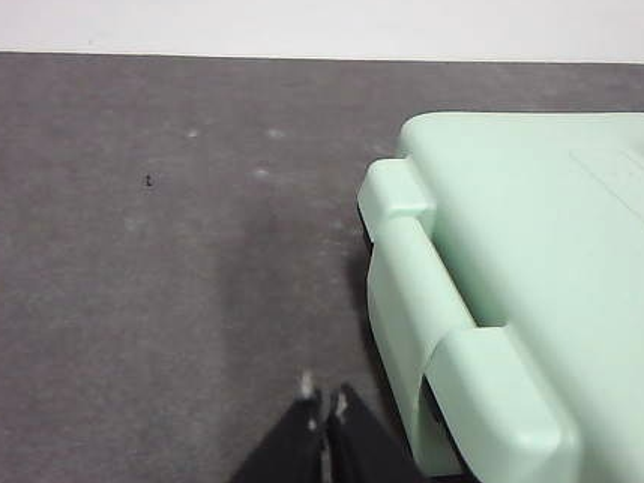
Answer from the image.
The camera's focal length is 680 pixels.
Query: Tell me the distance between the camera and the point at column 641, row 219. Answer in m.
Result: 0.260 m
Query: distance from camera to the point at column 8, row 189? Answer in m.
Result: 0.422 m
Query: Could you estimate how far the point at column 218, row 84 is from the camera? Answer in m.
Result: 0.614 m
Query: If you measured from the camera, would the point at column 126, row 300 or the point at column 120, row 143 be closer?
Result: The point at column 126, row 300
Query: how far away is the point at column 230, row 50 from the camera in this shot
Answer in m.
Result: 0.685 m
Query: depth from camera for the point at column 473, row 15
Answer in m.
Result: 0.708 m
Query: In the actual world, the point at column 218, row 84 is how far from the point at column 120, row 143? Answer in m.
Result: 0.150 m
